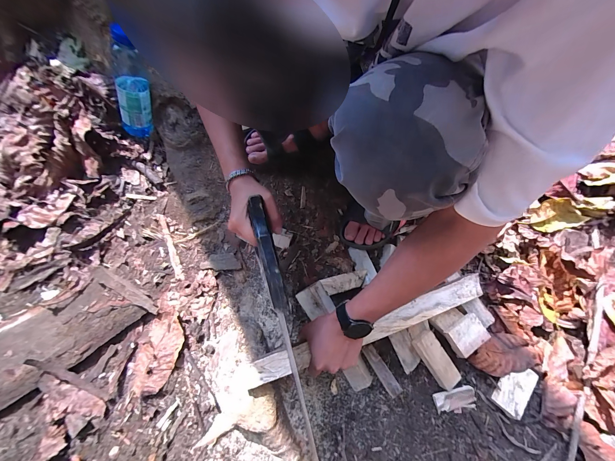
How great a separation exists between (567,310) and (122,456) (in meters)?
0.919

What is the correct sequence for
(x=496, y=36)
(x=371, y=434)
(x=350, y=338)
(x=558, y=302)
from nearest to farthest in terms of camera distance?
(x=496, y=36) → (x=350, y=338) → (x=371, y=434) → (x=558, y=302)

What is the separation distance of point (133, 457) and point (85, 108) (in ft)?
2.358

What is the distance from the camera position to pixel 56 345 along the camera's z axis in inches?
20.16

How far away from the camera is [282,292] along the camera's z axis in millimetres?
373

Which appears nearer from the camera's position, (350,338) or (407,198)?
(407,198)

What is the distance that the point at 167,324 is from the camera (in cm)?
52.6

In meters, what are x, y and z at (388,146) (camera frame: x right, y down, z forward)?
(0.062, -0.063, 0.202)

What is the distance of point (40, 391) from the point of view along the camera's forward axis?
0.499 meters

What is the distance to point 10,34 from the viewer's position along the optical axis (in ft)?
2.103

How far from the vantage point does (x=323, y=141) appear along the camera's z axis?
64.3 cm

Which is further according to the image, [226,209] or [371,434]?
[226,209]

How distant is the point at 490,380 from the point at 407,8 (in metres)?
0.638

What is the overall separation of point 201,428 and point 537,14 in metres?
0.650

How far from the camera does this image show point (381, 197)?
0.749 ft

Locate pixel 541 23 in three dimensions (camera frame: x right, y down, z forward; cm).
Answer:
(12.4, -10.9, 14.1)

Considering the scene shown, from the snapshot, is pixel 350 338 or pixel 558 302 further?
pixel 558 302

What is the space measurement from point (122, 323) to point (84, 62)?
648 millimetres

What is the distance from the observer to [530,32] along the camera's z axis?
0.477ft

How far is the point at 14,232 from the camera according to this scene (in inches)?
22.17

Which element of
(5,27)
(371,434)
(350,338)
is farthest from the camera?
(5,27)

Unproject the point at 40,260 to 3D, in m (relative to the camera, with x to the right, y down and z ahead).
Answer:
(-0.557, 0.062, 0.555)

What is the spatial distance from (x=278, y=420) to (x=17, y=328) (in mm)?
543
